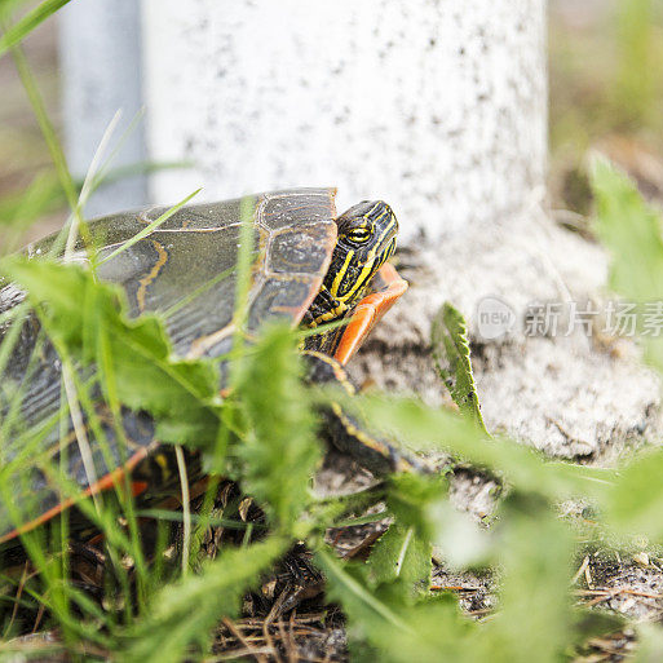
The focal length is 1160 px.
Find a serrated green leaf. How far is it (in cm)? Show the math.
Position in the image: (124, 348)
Endpoints: (10, 260), (215, 428)
Size in the image = sqrt((215 - 10)^2 + (428 - 260)^2) = 265 px
Real size ≈ 5.3 cm
Depth = focal length * real size / size in the image = 1160 * 5.3 / 265 = 23.2 cm
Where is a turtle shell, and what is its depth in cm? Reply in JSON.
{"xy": [32, 363], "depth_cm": 25.9}
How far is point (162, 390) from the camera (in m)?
0.24
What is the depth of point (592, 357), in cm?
34.0
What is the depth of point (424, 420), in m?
0.22
